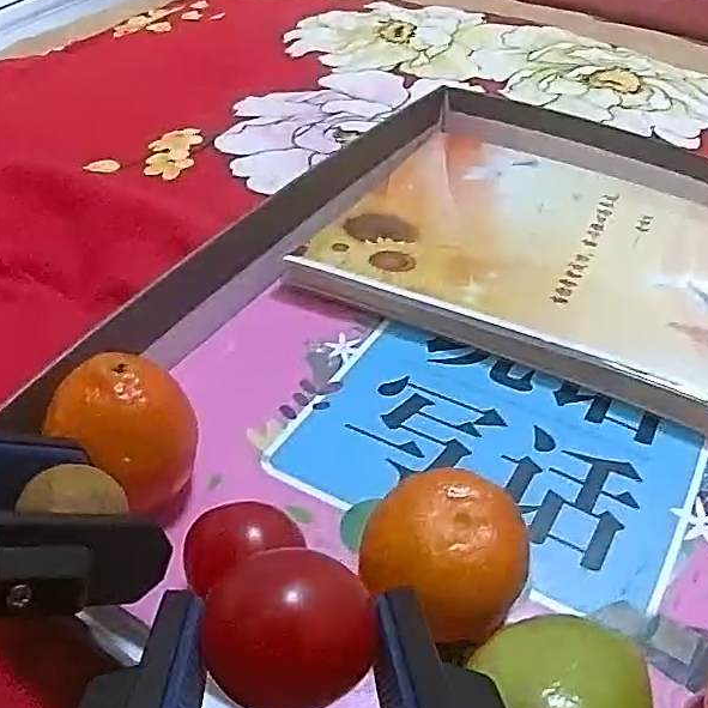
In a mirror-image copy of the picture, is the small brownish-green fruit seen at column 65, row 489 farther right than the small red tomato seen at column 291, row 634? yes
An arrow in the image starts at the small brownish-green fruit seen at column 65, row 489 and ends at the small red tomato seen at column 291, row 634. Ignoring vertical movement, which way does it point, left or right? right
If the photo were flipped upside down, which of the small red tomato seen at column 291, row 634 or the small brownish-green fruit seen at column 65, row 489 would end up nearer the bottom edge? the small brownish-green fruit
